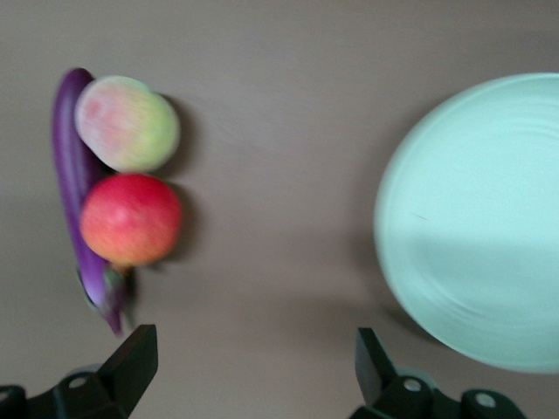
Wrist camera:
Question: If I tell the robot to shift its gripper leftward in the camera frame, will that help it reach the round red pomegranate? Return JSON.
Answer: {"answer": "yes"}

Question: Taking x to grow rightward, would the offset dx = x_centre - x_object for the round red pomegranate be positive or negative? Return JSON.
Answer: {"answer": "positive"}

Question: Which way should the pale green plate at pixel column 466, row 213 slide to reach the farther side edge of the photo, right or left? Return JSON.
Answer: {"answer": "left"}

